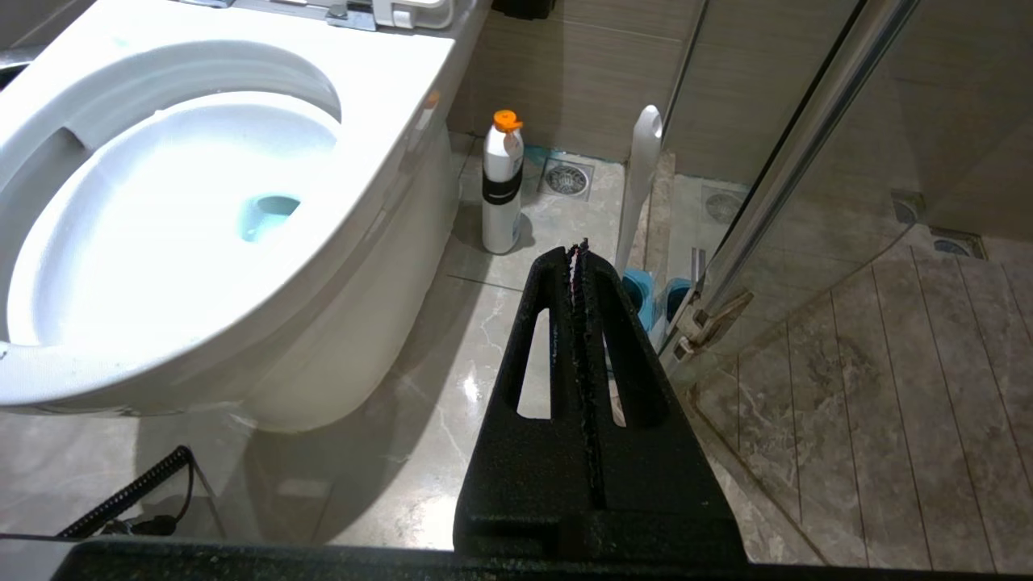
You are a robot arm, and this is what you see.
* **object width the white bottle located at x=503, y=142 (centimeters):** 6
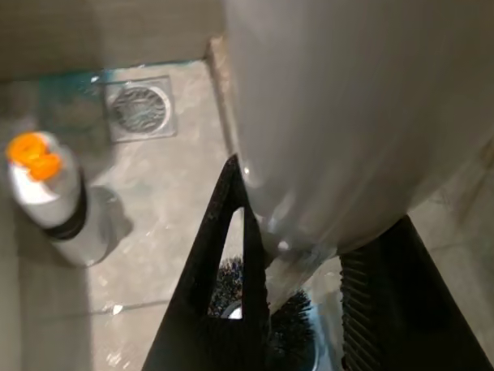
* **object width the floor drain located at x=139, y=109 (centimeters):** 10
